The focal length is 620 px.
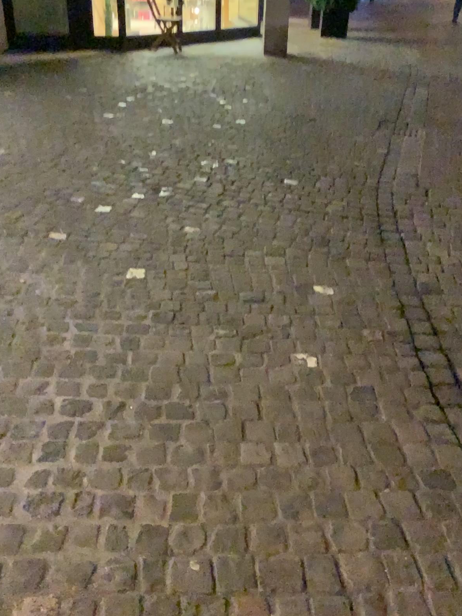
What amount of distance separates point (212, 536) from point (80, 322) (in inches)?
44.7

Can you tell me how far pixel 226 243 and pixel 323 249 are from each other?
19.9 inches

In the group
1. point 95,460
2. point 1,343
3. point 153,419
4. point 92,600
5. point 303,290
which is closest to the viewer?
point 92,600

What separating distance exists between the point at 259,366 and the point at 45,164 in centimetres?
262

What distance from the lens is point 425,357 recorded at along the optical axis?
236 centimetres

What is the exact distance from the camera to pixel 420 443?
1.93m

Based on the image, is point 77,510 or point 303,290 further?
point 303,290

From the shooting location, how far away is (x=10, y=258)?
289cm

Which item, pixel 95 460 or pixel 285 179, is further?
pixel 285 179

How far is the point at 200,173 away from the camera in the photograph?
4.20m

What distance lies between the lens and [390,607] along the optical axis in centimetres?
144

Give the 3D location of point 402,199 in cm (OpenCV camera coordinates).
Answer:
(111, -70, 397)

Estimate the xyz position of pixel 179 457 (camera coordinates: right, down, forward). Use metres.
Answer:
(-0.15, 0.44, 1.82)

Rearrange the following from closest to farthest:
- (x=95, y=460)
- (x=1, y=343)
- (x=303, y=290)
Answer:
(x=95, y=460) < (x=1, y=343) < (x=303, y=290)

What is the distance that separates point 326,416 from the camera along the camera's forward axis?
2.03 metres

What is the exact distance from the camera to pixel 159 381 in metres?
2.14

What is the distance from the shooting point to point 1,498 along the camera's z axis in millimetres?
1640

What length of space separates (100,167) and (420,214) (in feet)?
6.91

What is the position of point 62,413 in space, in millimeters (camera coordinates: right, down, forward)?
(-527, 331, 1953)

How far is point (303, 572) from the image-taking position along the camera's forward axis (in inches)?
59.1

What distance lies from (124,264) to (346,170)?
2.19 metres

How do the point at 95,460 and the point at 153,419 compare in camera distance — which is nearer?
the point at 95,460

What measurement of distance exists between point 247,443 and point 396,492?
0.46 meters
